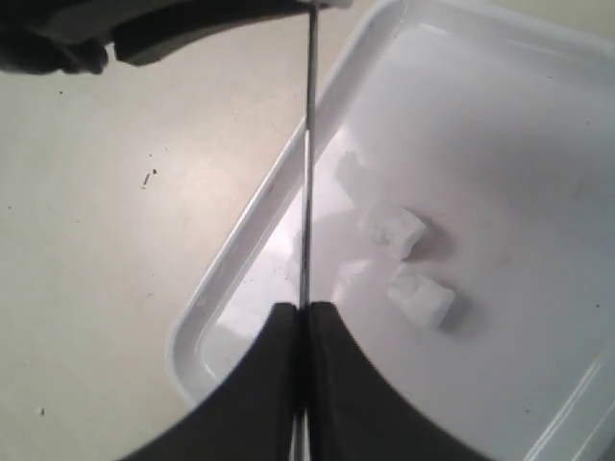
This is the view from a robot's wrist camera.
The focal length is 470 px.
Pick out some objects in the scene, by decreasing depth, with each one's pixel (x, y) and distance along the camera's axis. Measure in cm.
white cube: [390, 226], 23.9 cm
white plastic tray: [495, 126], 22.5 cm
white cube: [426, 303], 22.3 cm

